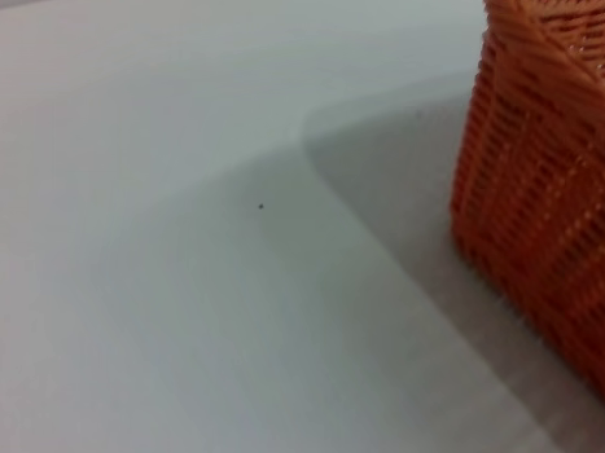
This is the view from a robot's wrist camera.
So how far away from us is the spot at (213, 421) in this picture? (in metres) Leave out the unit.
0.224
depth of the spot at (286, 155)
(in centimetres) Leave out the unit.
32.0
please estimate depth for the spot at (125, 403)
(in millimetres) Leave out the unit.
218
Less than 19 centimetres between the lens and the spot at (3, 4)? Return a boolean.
False
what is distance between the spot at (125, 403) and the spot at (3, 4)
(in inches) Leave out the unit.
7.1
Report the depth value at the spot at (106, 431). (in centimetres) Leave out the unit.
21.0
